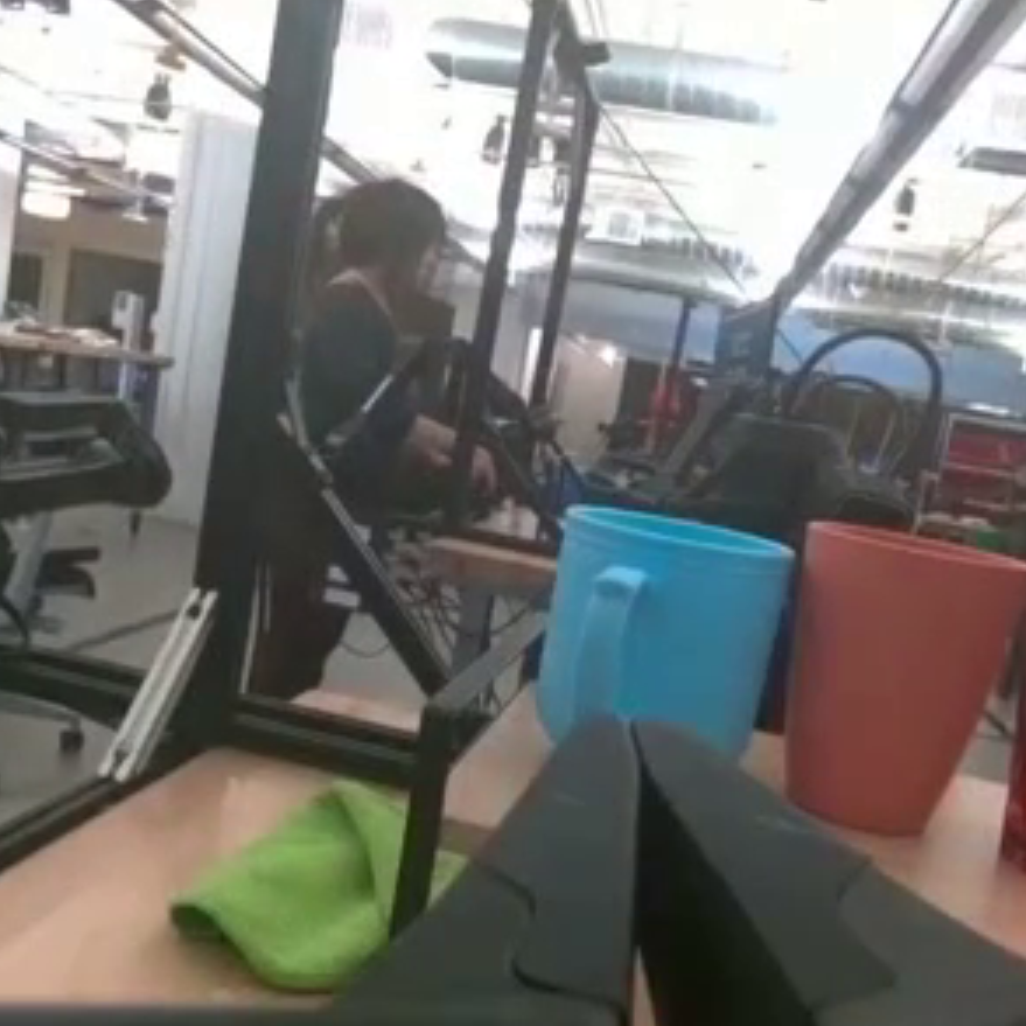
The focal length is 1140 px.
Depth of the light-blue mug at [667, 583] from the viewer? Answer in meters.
0.390 meters

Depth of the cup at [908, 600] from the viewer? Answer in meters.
0.393 meters

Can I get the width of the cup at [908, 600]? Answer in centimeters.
6.9 centimeters

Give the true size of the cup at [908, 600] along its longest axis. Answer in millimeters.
107 millimeters

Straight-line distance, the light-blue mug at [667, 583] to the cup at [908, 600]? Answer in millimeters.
84 millimeters

